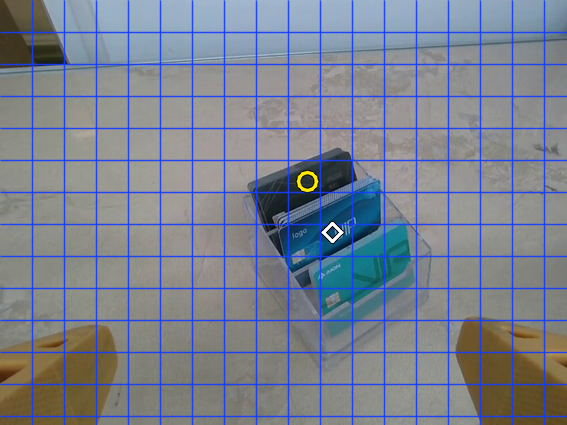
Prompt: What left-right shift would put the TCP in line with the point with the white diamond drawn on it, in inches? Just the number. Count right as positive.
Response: 1.4

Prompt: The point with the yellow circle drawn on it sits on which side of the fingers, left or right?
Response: right

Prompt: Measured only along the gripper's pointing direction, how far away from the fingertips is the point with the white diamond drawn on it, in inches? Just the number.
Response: 5.9

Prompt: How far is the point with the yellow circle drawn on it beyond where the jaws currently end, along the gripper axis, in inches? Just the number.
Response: 6.9

